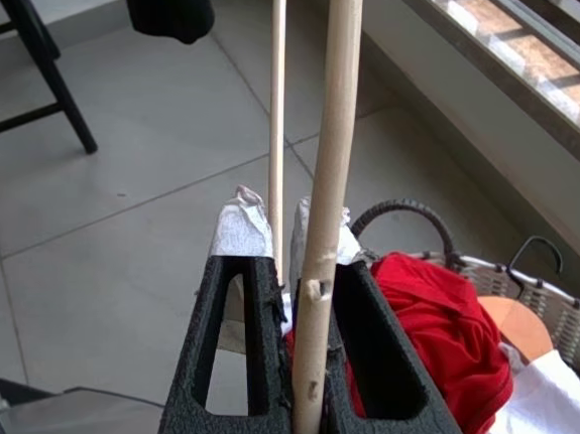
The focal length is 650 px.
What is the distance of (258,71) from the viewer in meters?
1.483

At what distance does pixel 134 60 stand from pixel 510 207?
922 mm

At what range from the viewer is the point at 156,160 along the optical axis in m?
1.326

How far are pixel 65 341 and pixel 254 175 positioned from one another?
475mm

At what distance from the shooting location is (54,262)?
1179 mm

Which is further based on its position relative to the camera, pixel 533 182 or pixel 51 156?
pixel 51 156

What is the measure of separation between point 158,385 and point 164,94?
2.325 feet

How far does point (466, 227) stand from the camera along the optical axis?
1.158 meters

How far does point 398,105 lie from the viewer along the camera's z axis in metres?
1.364

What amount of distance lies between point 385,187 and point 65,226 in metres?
0.614

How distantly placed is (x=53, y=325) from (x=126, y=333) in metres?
0.135

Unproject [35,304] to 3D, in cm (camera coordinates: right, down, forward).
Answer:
(-45.1, 15.5, 112.1)

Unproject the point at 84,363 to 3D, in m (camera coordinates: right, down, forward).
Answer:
(-0.337, 0.239, 1.037)

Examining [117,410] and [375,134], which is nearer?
[117,410]

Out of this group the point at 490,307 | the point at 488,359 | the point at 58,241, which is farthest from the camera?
the point at 58,241

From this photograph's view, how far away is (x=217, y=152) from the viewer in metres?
1.327

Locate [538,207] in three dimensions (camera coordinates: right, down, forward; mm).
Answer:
(385, -14, 1066)

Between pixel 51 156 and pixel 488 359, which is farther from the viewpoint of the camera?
pixel 51 156

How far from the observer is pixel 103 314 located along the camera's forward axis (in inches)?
43.18

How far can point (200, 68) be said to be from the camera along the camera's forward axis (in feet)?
4.935

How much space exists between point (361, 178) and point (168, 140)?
1.348ft

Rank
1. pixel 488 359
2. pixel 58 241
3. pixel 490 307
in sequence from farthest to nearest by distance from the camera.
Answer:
pixel 58 241
pixel 490 307
pixel 488 359

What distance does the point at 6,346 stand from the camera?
3.509 ft
